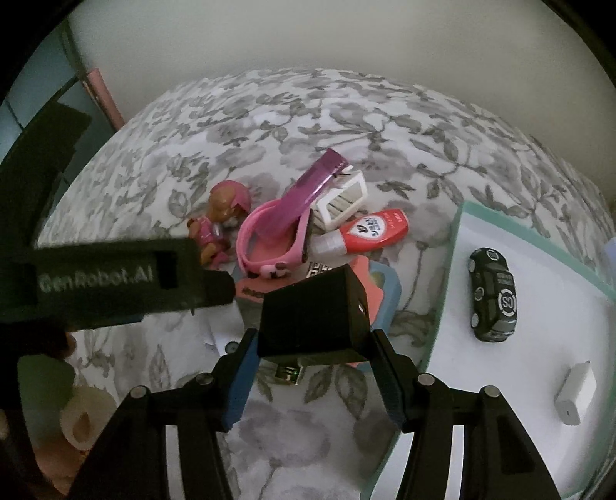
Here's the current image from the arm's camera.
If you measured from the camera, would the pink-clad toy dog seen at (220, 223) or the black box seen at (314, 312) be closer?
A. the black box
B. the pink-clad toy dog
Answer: A. the black box
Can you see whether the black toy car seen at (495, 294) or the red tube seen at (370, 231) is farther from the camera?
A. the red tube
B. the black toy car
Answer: A. the red tube
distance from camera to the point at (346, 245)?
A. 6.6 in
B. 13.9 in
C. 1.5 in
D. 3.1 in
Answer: A. 6.6 in
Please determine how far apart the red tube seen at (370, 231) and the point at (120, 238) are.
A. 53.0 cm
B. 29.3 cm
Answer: B. 29.3 cm
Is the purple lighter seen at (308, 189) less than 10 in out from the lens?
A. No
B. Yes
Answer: B. Yes
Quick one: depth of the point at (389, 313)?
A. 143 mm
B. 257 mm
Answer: A. 143 mm
